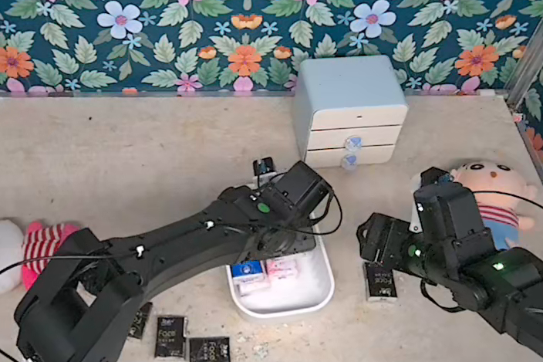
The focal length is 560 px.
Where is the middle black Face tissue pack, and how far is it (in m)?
(169, 343), 0.867 m
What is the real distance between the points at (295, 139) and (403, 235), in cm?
43.5
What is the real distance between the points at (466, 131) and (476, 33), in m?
0.200
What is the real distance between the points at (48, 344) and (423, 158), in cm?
86.6
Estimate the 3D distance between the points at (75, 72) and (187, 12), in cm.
29.1
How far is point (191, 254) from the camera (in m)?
0.569
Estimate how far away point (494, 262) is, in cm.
59.8
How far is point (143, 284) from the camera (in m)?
0.517
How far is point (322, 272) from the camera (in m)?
0.899
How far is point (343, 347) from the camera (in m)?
0.889
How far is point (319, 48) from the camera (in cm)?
117.8
